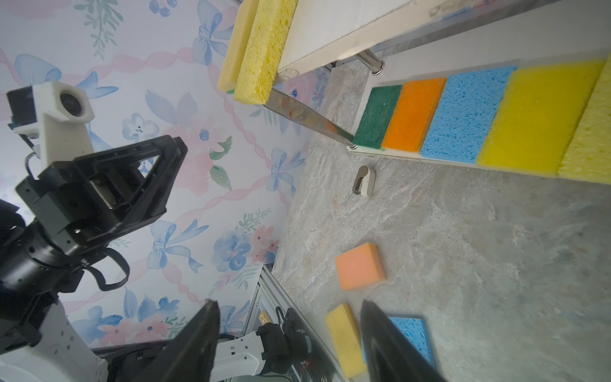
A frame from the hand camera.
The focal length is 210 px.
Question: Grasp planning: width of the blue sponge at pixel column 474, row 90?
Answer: Looks like 7.8 cm.

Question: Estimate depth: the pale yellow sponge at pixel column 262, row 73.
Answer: Around 20.9 cm.

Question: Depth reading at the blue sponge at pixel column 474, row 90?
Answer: It's about 30.1 cm away.

